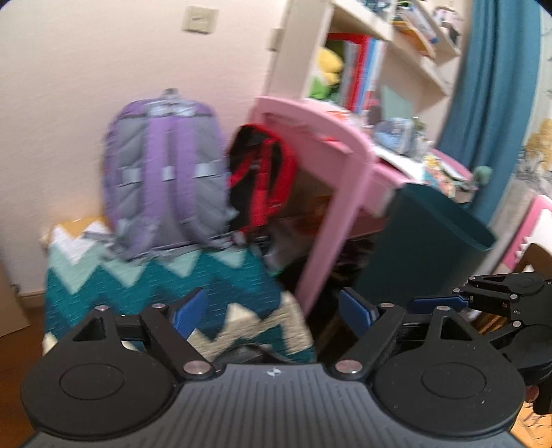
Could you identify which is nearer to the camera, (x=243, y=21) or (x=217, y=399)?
(x=217, y=399)

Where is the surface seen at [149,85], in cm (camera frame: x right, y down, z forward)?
(-35.6, -41.4, 59.2)

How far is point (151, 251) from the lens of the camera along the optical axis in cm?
62.0

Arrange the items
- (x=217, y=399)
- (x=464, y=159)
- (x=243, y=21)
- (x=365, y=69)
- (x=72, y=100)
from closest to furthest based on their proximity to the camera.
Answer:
(x=217, y=399) → (x=72, y=100) → (x=243, y=21) → (x=365, y=69) → (x=464, y=159)

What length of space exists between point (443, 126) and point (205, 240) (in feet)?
4.929

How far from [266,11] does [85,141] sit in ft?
2.286

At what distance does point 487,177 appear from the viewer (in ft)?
2.380

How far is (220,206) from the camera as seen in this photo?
0.718 m

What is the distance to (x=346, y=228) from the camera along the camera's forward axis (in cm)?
58.6

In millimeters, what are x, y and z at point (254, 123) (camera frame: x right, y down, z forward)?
(-61, -324, 742)

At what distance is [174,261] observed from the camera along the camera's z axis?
640mm

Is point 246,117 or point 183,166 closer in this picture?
point 183,166

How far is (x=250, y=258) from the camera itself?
727mm

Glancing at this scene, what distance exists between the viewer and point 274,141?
693mm

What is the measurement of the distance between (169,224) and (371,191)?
504 mm

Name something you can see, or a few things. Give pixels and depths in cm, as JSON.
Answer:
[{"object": "dark teal plastic bin", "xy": [414, 248], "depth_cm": 41.6}, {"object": "purple backpack", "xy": [166, 172], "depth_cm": 60.3}]

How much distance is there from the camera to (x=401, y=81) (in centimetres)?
109.1

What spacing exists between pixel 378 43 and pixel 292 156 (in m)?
0.517
